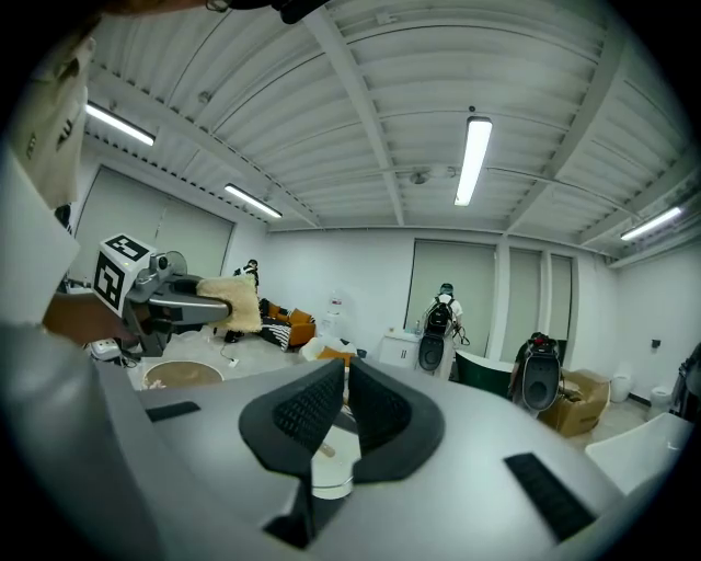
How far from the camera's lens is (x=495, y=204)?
1.905 m

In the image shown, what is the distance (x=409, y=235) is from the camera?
3.126m

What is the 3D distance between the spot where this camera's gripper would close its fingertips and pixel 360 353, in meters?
3.050

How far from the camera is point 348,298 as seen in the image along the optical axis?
3.317 meters

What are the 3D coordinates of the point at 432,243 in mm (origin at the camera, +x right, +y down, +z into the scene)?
(1580, -655, 3006)

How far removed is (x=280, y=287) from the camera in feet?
13.202

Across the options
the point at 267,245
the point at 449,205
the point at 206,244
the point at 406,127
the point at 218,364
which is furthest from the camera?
the point at 267,245

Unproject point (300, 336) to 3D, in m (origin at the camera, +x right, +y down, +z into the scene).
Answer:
(-1.009, 1.193, 3.125)

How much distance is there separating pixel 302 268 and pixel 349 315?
5.294 ft

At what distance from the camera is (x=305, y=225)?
3931 mm

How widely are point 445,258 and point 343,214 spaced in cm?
224.4

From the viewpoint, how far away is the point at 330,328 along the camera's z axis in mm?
2964

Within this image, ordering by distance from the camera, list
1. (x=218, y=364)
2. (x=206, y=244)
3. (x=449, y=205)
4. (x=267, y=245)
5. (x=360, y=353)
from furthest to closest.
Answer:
(x=267, y=245)
(x=206, y=244)
(x=360, y=353)
(x=449, y=205)
(x=218, y=364)

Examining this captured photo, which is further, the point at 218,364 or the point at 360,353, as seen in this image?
the point at 360,353

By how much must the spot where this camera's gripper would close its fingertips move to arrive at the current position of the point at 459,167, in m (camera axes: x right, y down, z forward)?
(1.184, -1.252, 1.302)

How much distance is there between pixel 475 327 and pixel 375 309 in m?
1.892

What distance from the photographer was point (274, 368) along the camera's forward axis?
83.90 inches

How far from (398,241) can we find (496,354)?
2.742 m

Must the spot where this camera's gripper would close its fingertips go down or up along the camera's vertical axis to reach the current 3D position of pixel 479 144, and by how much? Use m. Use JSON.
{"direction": "up", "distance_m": 1.084}

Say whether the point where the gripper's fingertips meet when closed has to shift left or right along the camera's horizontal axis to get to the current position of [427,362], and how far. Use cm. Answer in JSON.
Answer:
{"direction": "right", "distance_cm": 101.0}

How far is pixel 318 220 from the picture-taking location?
3.697 m

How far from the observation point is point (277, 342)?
2.974m

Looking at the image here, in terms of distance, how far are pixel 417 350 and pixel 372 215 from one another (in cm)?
261.2

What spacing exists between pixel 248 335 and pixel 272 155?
343.2 cm

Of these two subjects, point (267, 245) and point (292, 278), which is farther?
point (267, 245)

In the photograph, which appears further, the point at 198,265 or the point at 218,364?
the point at 198,265

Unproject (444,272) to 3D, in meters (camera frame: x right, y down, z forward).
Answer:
(1.732, -0.094, 2.842)
